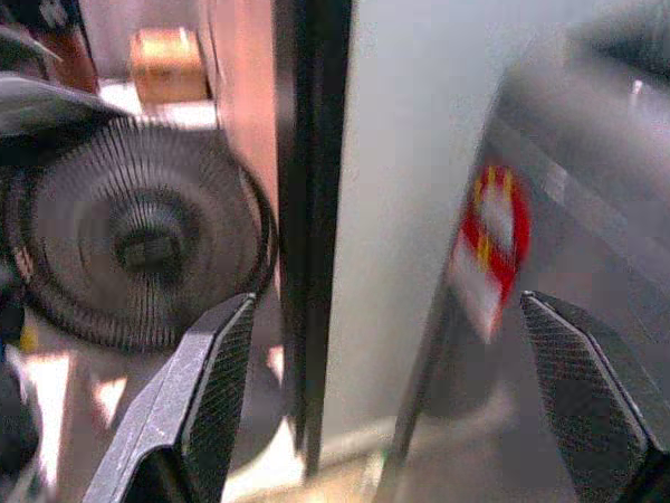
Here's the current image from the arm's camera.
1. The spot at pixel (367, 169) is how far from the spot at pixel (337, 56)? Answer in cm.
12.7 centimetres
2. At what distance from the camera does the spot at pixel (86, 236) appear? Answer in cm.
58.4 centimetres
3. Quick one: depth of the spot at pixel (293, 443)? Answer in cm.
79.6 centimetres
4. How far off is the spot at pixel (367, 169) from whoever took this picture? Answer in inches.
19.3 inches
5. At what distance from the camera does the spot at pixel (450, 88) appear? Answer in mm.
453 millimetres
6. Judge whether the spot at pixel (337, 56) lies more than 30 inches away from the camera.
no
